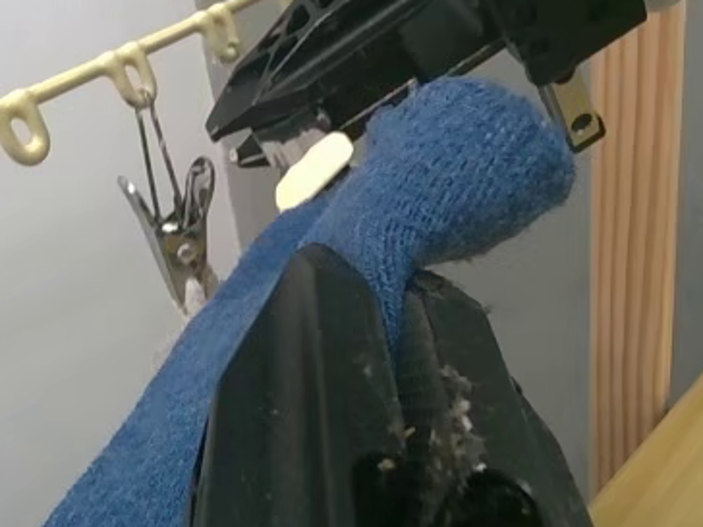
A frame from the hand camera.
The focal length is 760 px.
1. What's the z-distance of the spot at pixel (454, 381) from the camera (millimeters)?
71 mm from the camera.
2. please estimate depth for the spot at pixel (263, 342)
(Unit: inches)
Approximately 2.9 in.
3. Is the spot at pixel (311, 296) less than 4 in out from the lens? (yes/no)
yes
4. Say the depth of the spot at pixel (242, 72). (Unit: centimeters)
The camera is 17.0 cm from the spot at pixel (242, 72).
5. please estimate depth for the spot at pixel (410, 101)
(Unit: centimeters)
11.0 cm or so.
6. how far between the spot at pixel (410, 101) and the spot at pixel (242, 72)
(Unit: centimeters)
About 7.1 cm, straight-line.
